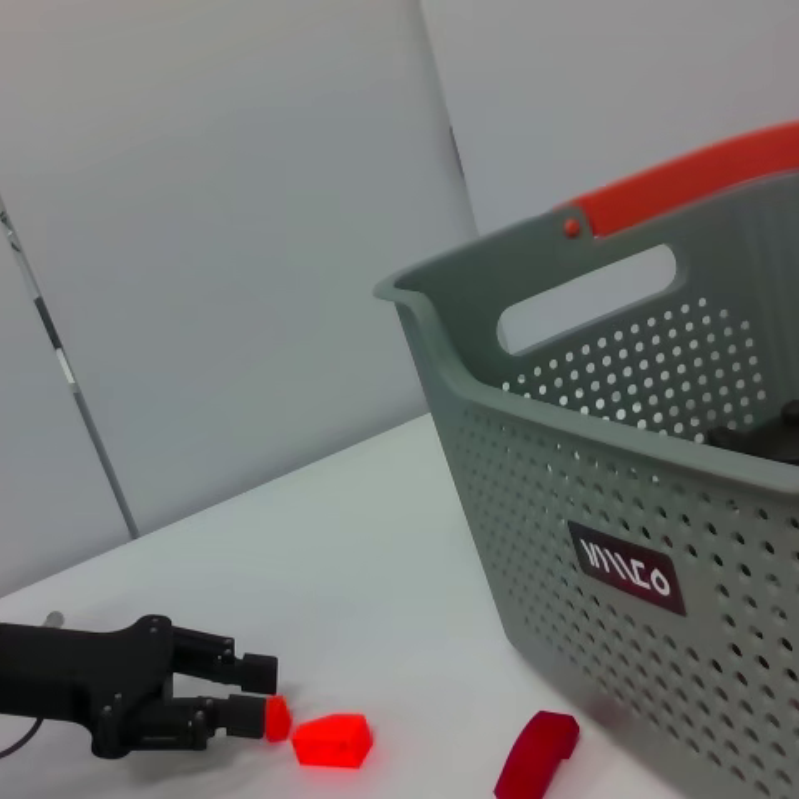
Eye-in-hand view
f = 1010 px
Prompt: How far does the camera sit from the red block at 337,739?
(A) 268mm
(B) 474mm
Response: B

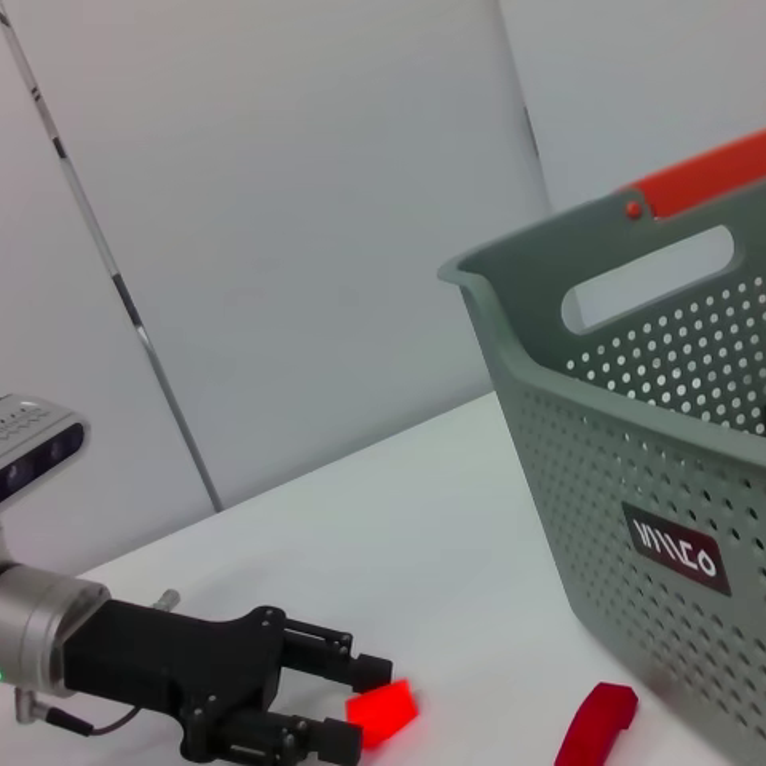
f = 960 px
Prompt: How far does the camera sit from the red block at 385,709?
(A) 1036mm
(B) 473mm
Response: B

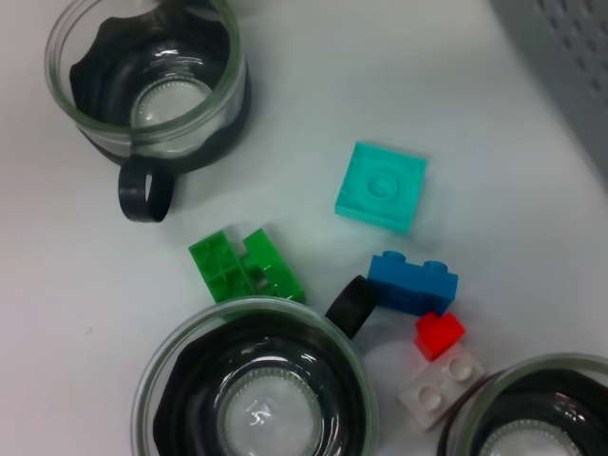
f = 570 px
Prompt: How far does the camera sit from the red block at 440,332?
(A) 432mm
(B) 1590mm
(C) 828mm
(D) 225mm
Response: D

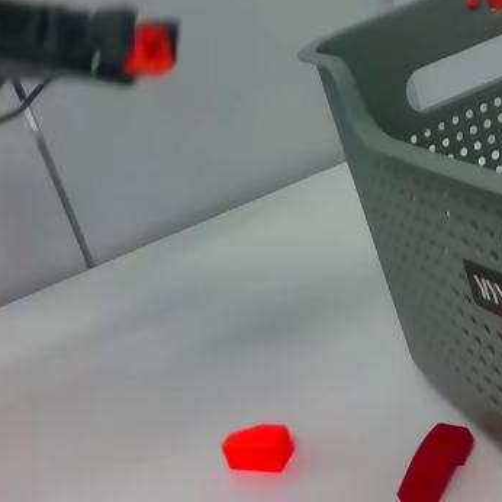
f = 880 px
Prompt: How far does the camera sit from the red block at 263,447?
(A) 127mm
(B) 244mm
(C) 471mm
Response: C

